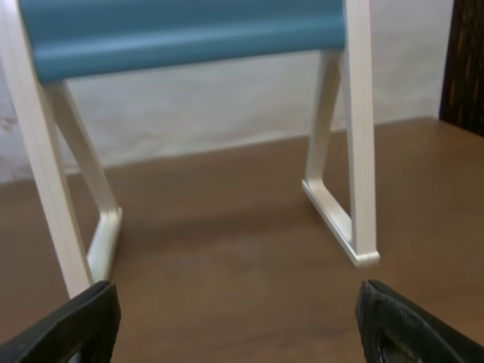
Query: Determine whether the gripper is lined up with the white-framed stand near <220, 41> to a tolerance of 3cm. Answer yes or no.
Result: no
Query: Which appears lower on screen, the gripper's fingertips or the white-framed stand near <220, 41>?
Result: the gripper's fingertips
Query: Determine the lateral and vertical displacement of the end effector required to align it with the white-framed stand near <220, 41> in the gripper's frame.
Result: 18mm left and 48mm up
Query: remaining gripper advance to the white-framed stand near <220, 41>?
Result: 225mm
